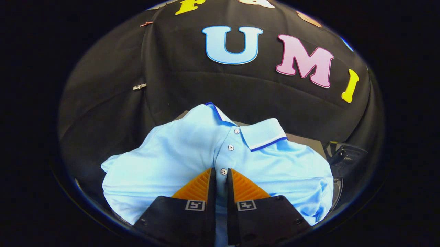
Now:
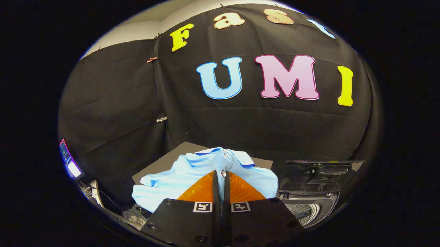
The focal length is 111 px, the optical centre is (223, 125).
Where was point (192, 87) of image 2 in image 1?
[191, 48]
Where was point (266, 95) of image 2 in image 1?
[281, 70]
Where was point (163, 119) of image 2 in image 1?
[141, 86]
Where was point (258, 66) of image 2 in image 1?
[280, 42]
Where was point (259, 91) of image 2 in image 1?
[274, 64]
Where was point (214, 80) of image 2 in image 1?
[224, 43]
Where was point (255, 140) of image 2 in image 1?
[256, 116]
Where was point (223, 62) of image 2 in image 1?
[240, 29]
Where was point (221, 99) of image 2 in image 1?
[228, 64]
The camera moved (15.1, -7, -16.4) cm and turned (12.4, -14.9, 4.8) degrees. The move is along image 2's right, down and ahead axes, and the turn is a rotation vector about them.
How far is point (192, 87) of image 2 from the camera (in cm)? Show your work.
Same point in image 1: (191, 48)
Lens distortion: too large to triangulate
Estimated depth ≈ 79.3 cm
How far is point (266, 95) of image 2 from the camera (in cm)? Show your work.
Same point in image 1: (281, 70)
Lens distortion: too large to triangulate
Estimated depth ≈ 60.8 cm
